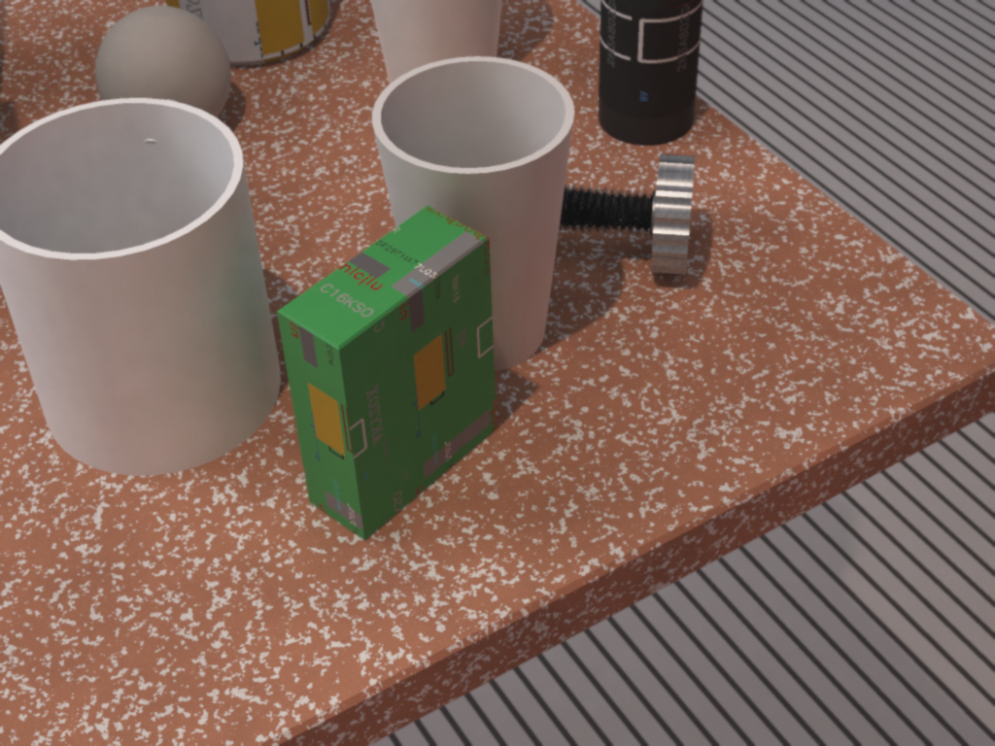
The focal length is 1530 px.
Q1. From the spot at (736, 304), how far is the bolt at (641, 212) (mm)? No need to be exact. Digits only.
A1. 53

Q2. How far away from the viewer does the mug at (149, 314) sit (mm)? No need to be exact. Digits only.
A2. 505

Q3. If I'm looking through this camera, how far away is the spot at (673, 615) (mm)? No need to be exact. Digits only.
A3. 1542

Q4. From where this photo was taken, how far away is the box at (393, 368) (mm)? No need to be exact. Digits only.
A4. 496

Q5. closer to camera: the spot at (736, 304) or the spot at (32, 116)?
A5. spot at (736, 304)

Q6. Which has the lower depth value, the ball at (164, 59) or the spot at (961, 491)?
A6. ball at (164, 59)

